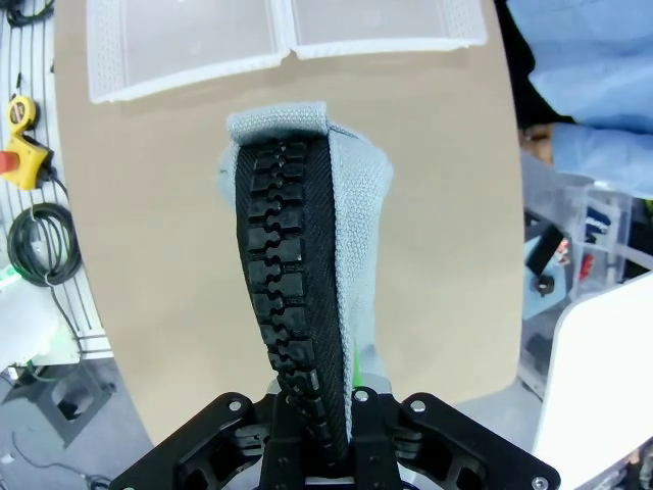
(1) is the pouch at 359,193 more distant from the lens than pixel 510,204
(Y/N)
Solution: N
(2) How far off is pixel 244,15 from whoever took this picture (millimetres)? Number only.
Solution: 366
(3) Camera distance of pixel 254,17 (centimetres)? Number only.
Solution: 36.8
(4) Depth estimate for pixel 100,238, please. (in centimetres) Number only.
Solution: 41.5
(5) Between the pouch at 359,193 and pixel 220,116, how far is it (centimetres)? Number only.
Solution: 35.7
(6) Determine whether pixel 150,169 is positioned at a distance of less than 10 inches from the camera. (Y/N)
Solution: N
